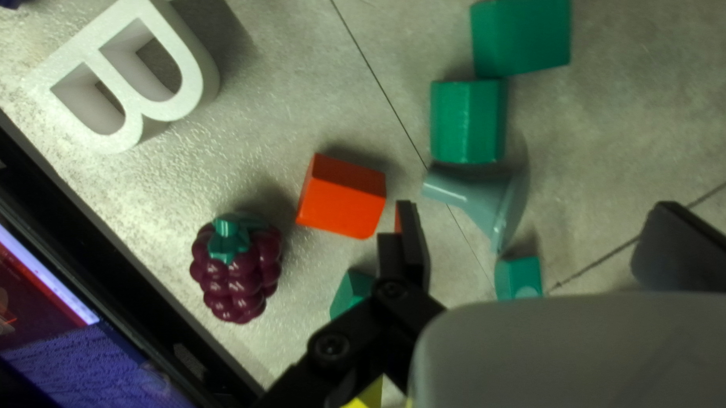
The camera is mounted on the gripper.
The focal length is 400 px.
1. Planning a pinch grasp: is the red block seen at column 341, row 198 narrower than the 0.94 inches finger gap? Write 1 for yes and 0 for no.
0
2. between the white letter seen at column 124, row 71 and the screen seen at column 75, row 354 which is further from camera
screen
